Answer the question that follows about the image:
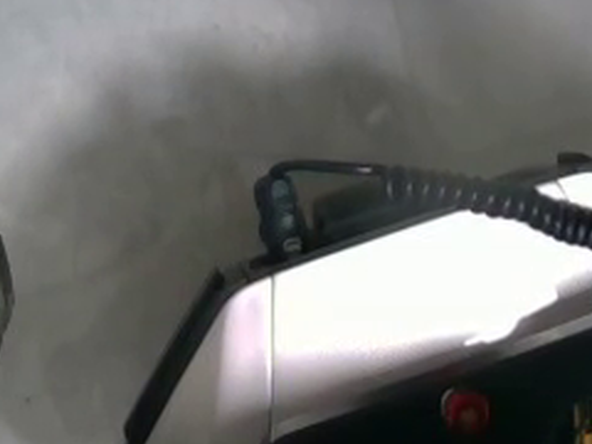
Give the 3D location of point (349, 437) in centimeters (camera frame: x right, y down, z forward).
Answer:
(3.1, 12.7, 46.8)

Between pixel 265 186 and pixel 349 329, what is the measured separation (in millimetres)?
98

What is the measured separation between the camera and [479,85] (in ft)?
2.285

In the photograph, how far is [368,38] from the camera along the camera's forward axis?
67.8cm

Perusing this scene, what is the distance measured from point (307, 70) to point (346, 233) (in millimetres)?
242

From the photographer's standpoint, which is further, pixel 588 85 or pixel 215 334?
pixel 588 85

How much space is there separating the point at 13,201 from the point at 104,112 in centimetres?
10.3

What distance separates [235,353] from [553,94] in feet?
1.304

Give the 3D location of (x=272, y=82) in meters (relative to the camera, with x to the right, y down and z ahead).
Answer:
(-0.020, -0.111, 0.670)

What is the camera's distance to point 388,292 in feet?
1.520

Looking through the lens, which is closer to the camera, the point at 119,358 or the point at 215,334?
the point at 215,334

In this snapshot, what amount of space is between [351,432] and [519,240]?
14.6 centimetres

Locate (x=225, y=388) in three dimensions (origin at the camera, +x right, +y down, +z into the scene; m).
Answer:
(-0.041, 0.096, 0.457)

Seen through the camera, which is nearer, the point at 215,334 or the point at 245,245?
the point at 215,334

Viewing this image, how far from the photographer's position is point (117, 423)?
68.8cm

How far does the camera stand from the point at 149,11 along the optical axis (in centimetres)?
64.7

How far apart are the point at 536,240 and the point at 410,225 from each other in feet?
0.243

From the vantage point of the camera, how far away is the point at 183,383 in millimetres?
464

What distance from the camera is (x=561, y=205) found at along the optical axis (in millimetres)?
456

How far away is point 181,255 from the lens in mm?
678

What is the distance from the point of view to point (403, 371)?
47.2 centimetres
